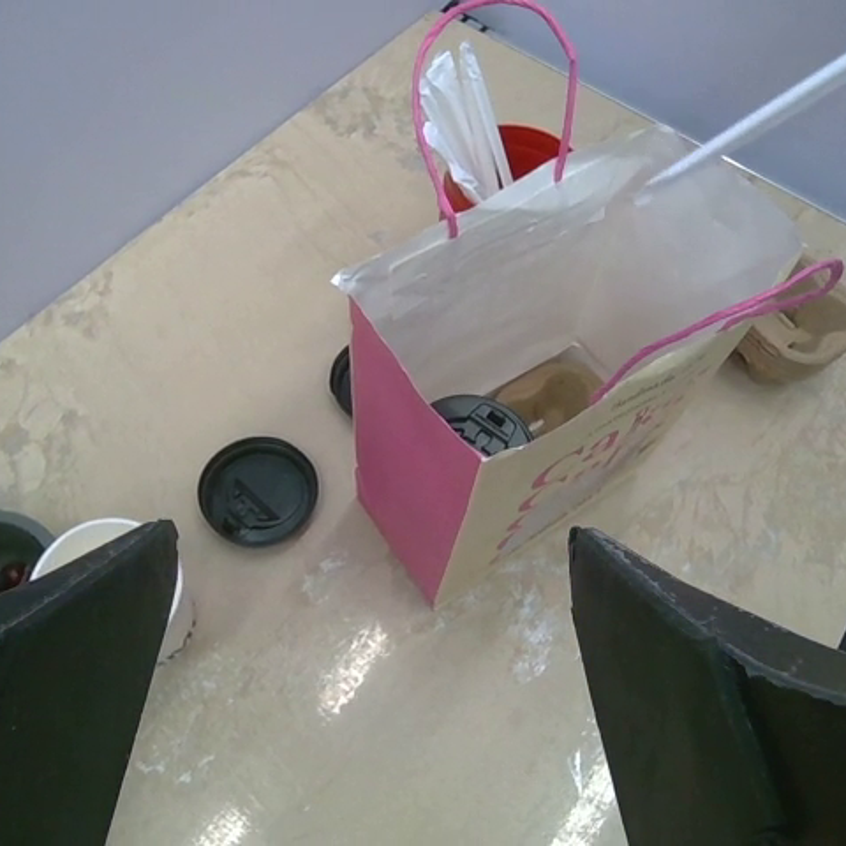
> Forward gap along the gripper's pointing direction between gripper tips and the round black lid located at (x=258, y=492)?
approx. 245 millimetres
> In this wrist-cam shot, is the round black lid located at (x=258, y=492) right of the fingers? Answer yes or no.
no
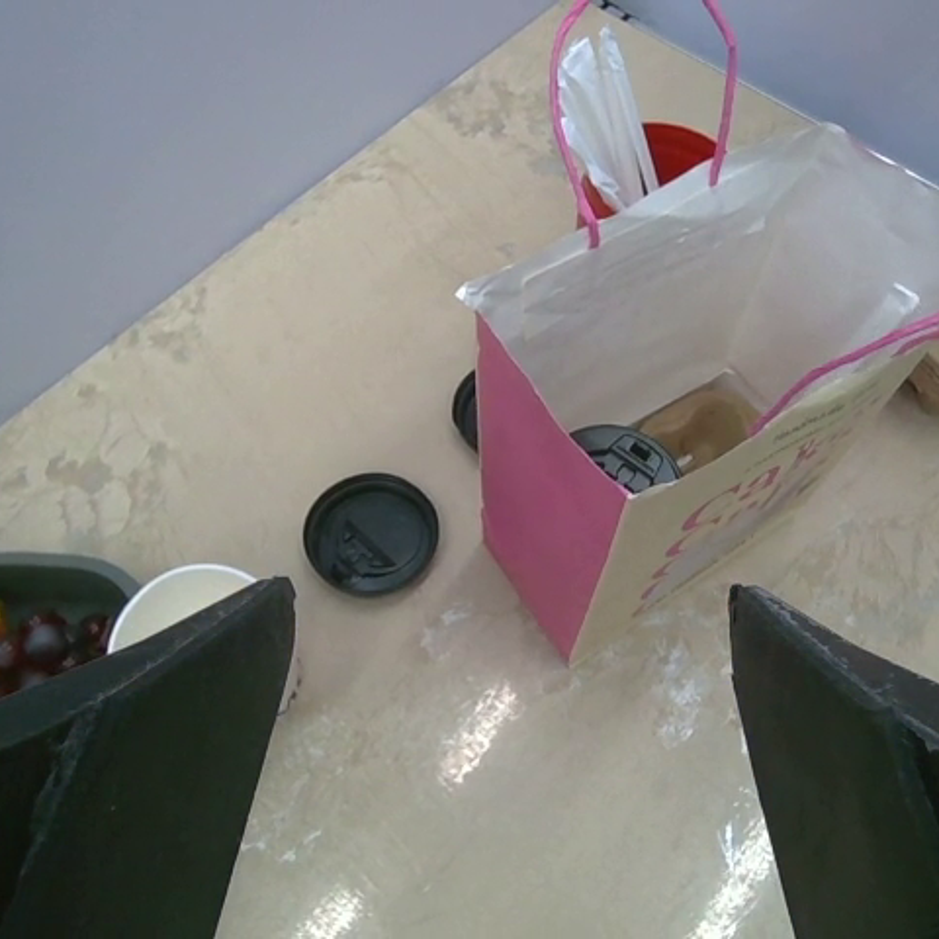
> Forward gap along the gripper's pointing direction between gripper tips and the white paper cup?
approx. 145 millimetres
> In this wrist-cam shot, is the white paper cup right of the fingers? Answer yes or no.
no
